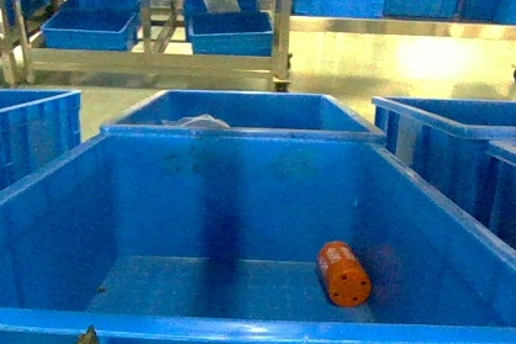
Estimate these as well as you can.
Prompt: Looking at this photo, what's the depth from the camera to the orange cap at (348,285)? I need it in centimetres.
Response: 51.8

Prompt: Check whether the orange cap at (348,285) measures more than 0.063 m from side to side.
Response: No.

